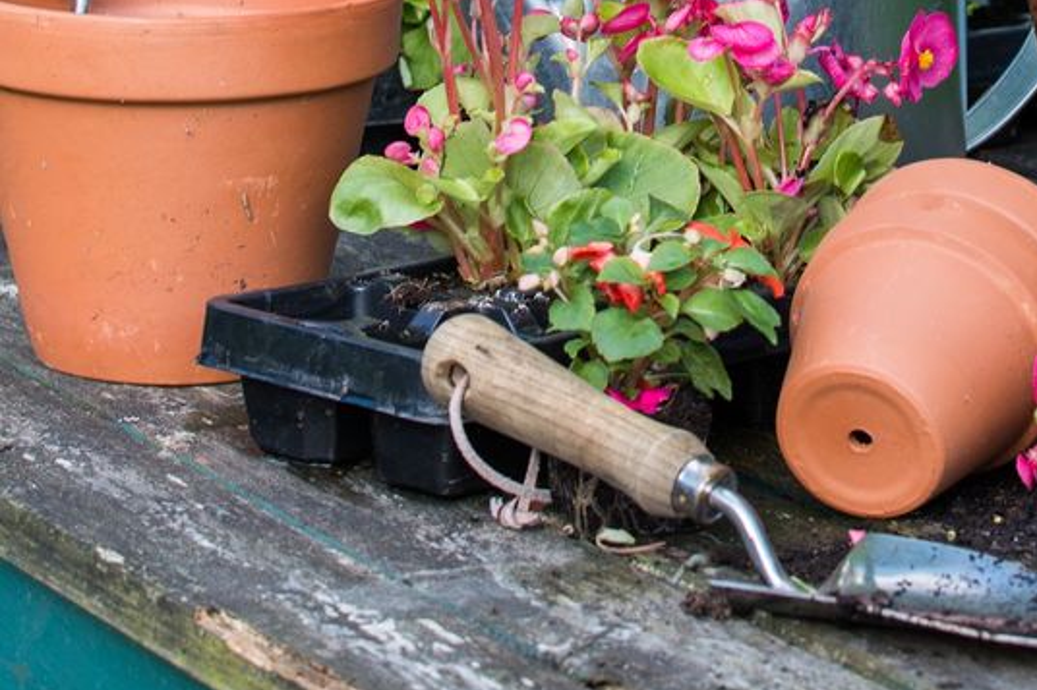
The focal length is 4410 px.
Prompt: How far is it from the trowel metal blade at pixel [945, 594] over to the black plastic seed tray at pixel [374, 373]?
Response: 0.25 m

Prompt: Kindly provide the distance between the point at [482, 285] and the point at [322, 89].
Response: 0.11 m

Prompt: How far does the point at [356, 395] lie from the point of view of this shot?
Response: 1.67 m

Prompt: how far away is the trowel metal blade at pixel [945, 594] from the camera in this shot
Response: 1.55 m

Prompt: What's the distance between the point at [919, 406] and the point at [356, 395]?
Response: 0.22 m

